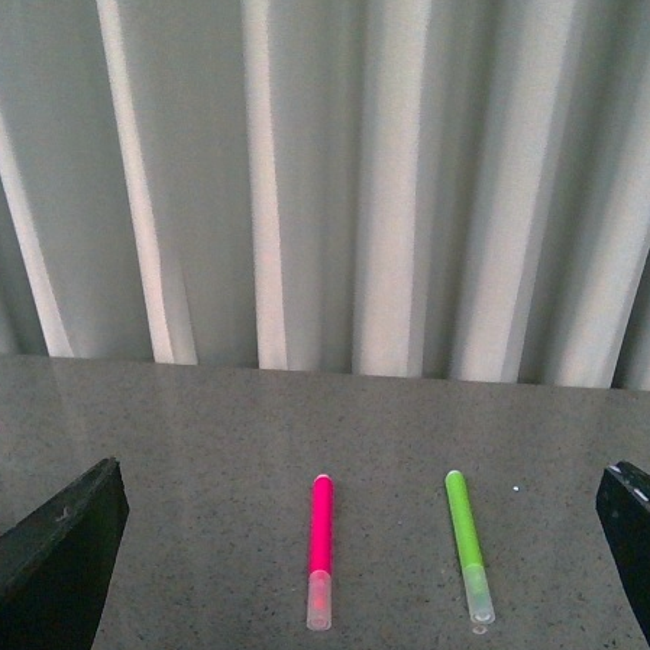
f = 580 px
TCP to the pink pen at (322, 516) along tool axis	243 millimeters
tip-to-green marker at (463, 521) offset	right 112 millimeters, down 263 millimeters and forward 238 millimeters
hand-cam up/down offset from the tool axis to the pink pen at (322, 516)	down 263 millimeters
